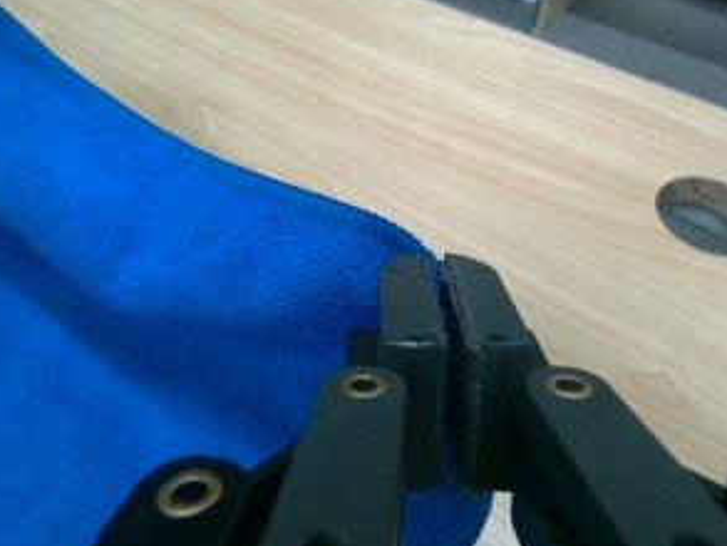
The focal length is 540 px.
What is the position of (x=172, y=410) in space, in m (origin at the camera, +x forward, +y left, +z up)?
(0.186, 0.065, -0.047)

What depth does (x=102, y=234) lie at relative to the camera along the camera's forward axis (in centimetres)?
16.7

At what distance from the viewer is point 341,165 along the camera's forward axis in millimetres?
270

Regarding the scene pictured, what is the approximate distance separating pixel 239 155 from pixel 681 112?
240mm

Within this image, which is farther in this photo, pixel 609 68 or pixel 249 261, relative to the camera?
pixel 609 68

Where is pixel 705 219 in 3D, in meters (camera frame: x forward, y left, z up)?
(0.242, -0.159, 0.025)

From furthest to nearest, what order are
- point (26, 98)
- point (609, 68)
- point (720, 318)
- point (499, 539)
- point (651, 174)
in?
point (609, 68) → point (651, 174) → point (720, 318) → point (26, 98) → point (499, 539)

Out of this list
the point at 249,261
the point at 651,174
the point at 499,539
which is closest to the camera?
the point at 249,261

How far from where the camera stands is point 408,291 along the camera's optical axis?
9.3 cm

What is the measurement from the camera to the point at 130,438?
0.604ft

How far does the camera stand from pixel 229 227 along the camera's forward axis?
0.497ft

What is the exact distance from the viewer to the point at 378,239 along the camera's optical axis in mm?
124

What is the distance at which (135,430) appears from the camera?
18.5 cm

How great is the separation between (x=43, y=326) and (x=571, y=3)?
64.38 inches

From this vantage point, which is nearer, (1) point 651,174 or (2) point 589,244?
(2) point 589,244

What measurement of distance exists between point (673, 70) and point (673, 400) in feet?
4.474

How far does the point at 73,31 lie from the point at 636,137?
13.81 inches

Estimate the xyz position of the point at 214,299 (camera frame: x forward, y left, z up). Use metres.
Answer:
(0.141, 0.038, -0.007)

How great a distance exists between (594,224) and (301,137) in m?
0.152

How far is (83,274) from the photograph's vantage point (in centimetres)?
16.6

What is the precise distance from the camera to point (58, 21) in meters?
0.361

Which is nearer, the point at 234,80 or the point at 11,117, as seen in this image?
the point at 11,117

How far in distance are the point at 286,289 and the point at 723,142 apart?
262 millimetres
